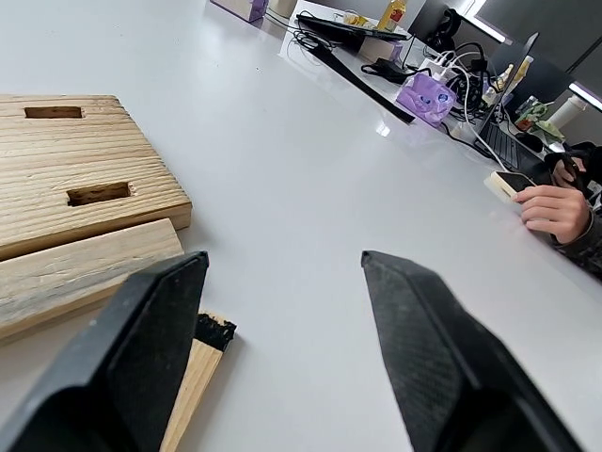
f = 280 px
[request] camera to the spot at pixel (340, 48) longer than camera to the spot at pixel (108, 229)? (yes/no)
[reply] Yes.
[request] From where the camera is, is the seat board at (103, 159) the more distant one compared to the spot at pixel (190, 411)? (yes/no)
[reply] Yes.
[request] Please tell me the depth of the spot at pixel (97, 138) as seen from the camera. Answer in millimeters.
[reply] 204 millimetres.
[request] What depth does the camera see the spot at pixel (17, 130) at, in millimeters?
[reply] 181 millimetres.
